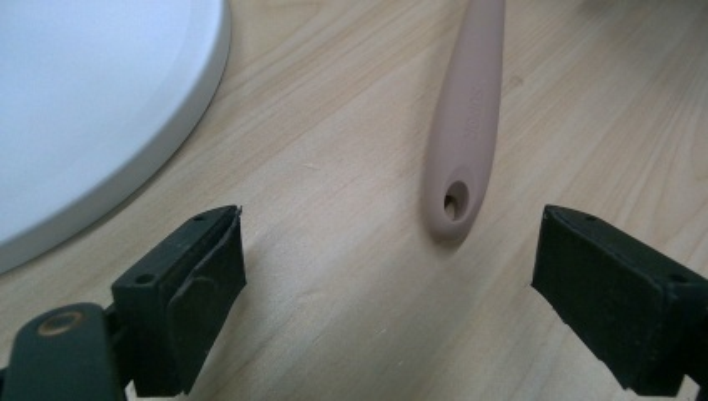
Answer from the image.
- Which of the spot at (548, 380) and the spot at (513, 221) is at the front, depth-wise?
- the spot at (548, 380)
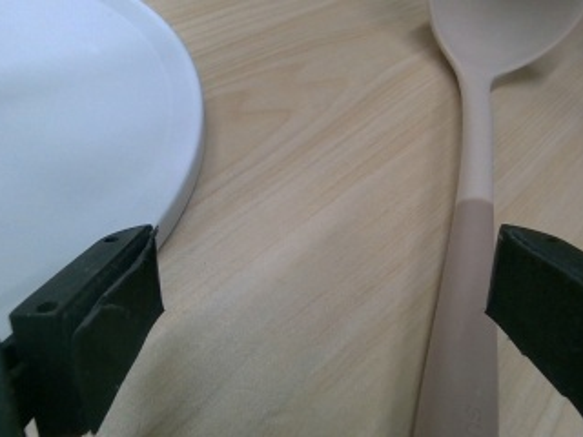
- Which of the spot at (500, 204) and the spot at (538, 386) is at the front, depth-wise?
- the spot at (538, 386)
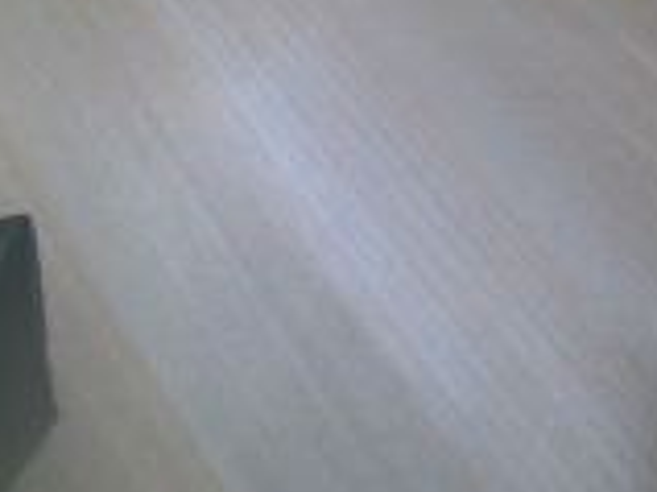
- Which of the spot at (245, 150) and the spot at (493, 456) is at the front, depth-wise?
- the spot at (493, 456)
